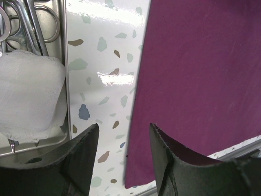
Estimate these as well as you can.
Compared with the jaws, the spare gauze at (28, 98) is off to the left.
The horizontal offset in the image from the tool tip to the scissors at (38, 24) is 6.6 centimetres to the left.
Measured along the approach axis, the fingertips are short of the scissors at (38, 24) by 4.6 centimetres.
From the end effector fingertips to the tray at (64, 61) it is 8.4 centimetres.
